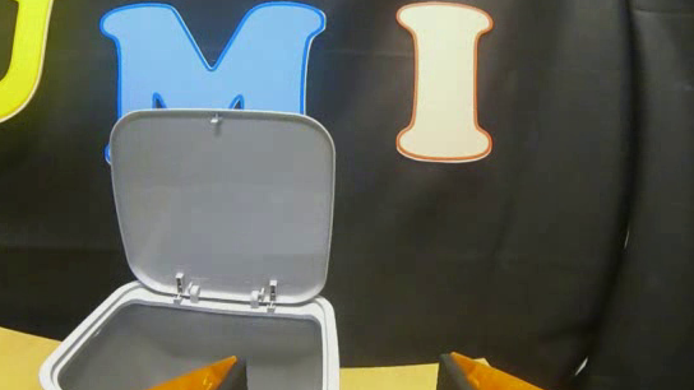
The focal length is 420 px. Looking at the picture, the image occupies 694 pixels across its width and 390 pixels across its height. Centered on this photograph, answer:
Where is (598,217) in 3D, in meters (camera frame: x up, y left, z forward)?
(-0.048, -0.472, 0.659)

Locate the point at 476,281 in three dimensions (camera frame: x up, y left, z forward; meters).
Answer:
(-0.177, -0.234, 0.696)

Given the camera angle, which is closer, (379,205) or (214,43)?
(214,43)

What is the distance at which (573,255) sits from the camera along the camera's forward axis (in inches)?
26.77

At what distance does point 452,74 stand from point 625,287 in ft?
1.77

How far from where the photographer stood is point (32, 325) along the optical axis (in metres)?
0.59

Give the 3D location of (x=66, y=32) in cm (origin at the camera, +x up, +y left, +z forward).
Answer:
(29.5, 45.1, 49.1)

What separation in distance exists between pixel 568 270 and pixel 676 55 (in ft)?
1.67

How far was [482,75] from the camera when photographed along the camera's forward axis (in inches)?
24.28

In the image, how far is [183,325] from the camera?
347mm

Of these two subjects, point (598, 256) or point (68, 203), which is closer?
point (68, 203)

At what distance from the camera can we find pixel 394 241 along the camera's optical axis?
65.9 centimetres

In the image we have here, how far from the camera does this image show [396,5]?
1.881 feet

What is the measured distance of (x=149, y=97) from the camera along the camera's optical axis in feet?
1.79

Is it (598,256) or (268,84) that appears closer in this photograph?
(268,84)

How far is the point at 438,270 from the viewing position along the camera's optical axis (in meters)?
0.68

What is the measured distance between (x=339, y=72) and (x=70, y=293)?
641 millimetres

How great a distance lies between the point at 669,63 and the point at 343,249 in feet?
2.29

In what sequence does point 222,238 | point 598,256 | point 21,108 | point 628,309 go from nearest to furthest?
1. point 222,238
2. point 21,108
3. point 628,309
4. point 598,256

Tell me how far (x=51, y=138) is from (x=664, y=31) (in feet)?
3.56

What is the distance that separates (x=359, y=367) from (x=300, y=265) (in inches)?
18.13

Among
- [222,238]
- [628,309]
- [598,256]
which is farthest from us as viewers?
[598,256]

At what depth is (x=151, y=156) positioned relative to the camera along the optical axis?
0.998ft
